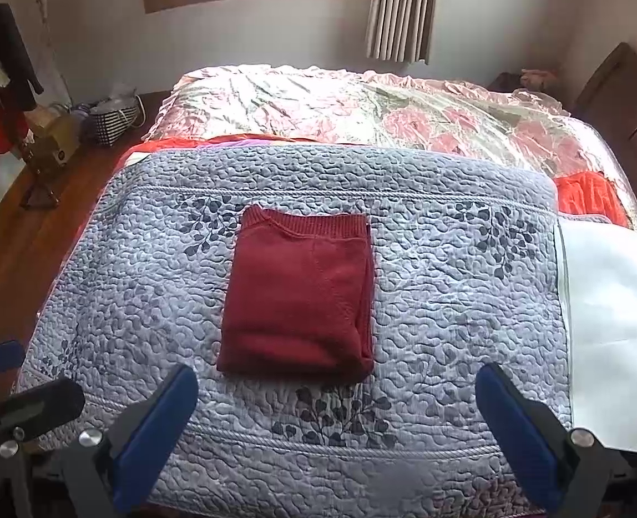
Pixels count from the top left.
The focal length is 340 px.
**depth of point (x=147, y=322)
Give it in inches.**
20.8 inches

**Point (x=276, y=54) and point (x=228, y=368): distance (inches)?**
76.0 inches

**Let me know how far beyond point (x=136, y=298) point (x=276, y=54) sits along the viewing direction. Give it in inches.**
49.3 inches

**Which one's nearer, point (x=301, y=383) or point (x=262, y=18)?**
point (x=301, y=383)

**Is point (x=228, y=368) more in the foreground than point (x=227, y=56)? Yes or no?**
yes

**Estimate, in the real 3D scene, the distance from point (x=262, y=18) to point (x=227, y=56). Give it in inches.**
13.8 inches

